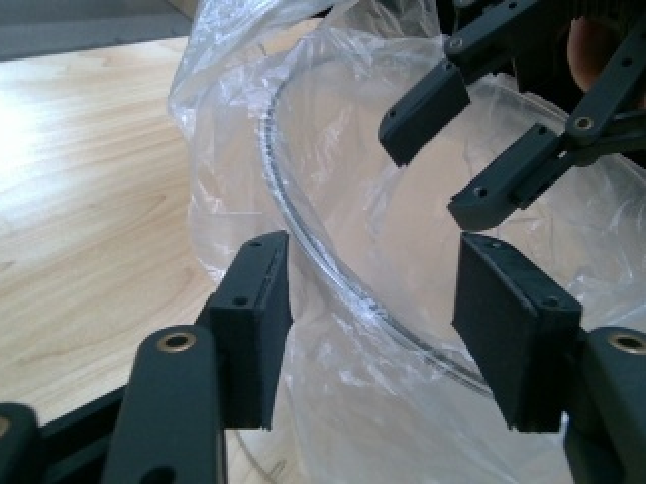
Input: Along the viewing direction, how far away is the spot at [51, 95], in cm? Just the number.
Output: 34.2
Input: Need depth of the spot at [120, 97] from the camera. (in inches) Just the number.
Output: 14.4
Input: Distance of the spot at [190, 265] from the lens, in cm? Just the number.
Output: 27.7
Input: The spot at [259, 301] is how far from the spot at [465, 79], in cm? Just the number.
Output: 14.3
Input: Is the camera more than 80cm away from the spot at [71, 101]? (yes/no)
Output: no
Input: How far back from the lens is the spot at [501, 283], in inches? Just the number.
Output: 3.1
